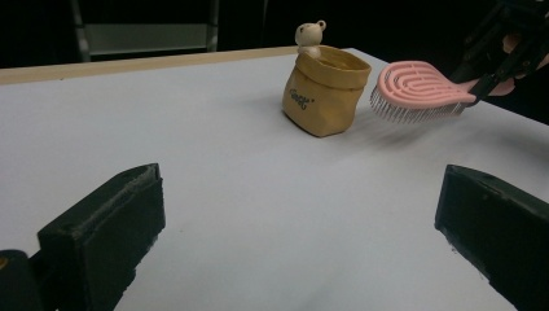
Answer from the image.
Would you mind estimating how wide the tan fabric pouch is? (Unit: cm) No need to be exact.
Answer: 8
